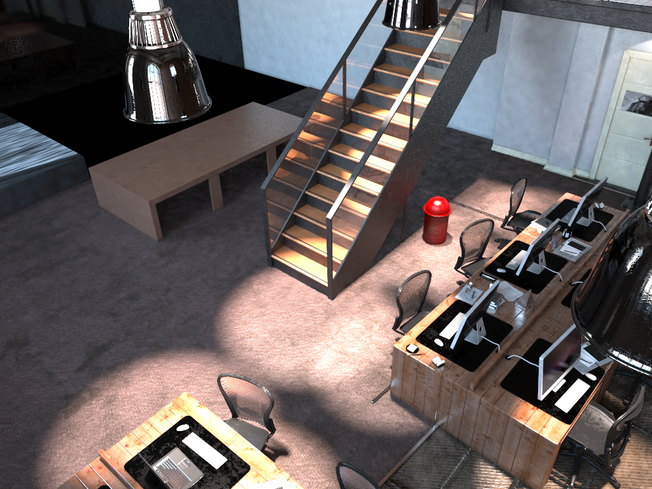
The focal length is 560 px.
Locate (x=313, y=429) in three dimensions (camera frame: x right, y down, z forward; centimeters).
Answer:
(-13, 191, 582)

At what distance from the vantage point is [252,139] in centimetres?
984

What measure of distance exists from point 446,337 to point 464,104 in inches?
273

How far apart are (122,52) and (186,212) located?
5.37 meters

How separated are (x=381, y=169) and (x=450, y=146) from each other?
4.36 m

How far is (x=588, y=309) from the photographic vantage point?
1.51 meters

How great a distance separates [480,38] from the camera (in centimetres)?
796

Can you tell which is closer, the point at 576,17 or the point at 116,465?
the point at 116,465

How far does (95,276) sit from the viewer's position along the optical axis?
7961 millimetres

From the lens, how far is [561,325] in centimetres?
596

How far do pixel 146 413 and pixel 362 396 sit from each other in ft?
7.62

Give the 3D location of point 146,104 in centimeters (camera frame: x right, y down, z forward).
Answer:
(-86, -67, 271)

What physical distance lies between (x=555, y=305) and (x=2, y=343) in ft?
21.5

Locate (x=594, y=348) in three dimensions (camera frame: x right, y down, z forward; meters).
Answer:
(2.68, 1.04, 5.64)

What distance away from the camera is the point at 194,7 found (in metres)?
13.4

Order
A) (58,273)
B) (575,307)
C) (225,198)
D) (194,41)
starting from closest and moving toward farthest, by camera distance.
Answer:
(575,307), (58,273), (225,198), (194,41)

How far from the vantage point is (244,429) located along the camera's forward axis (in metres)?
5.30

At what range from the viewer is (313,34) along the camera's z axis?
43.2ft

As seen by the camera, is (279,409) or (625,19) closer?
(279,409)

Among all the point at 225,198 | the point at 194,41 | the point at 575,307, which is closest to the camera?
the point at 575,307

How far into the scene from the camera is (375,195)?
7.38 m

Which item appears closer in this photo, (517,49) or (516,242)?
(516,242)

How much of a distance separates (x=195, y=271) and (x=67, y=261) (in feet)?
6.42
